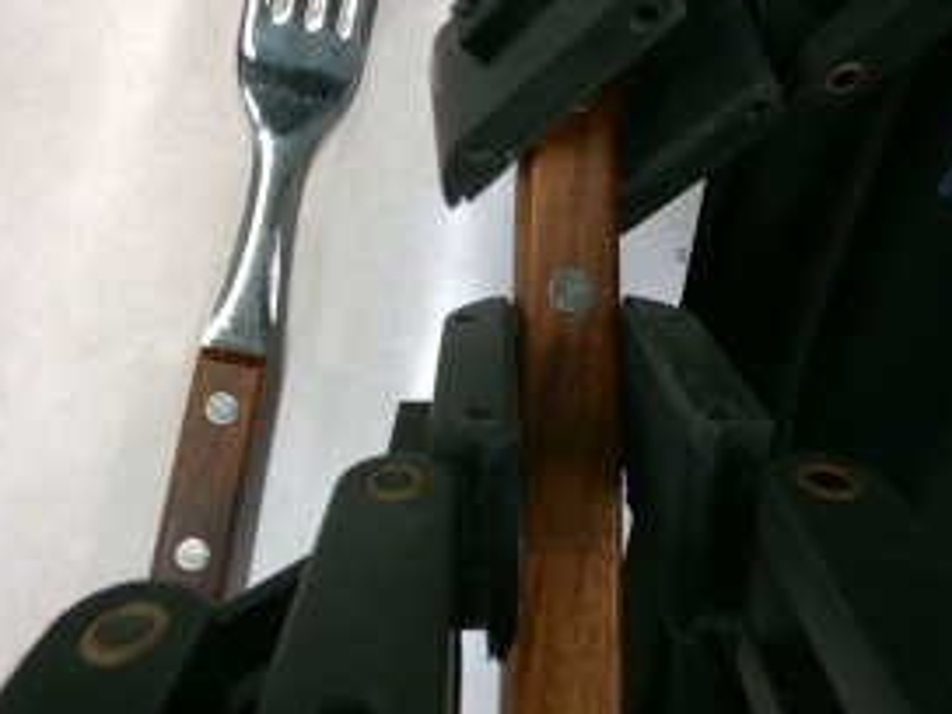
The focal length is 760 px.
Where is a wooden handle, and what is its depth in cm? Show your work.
Position in the image: (222, 407)
Edges: (176, 465), (241, 480)
Span in the image = √((241 − 176)² + (480 − 465)²) = 67 px
True span ≈ 1.2 cm
Distance from the camera = focal length × true span ÷ span in the image = 760 × 1.2 ÷ 67 = 13.6 cm
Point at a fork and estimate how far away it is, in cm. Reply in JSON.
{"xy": [306, 22], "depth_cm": 15.1}
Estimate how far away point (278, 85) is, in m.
0.150
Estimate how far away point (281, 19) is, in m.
0.150
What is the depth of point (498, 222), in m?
0.158
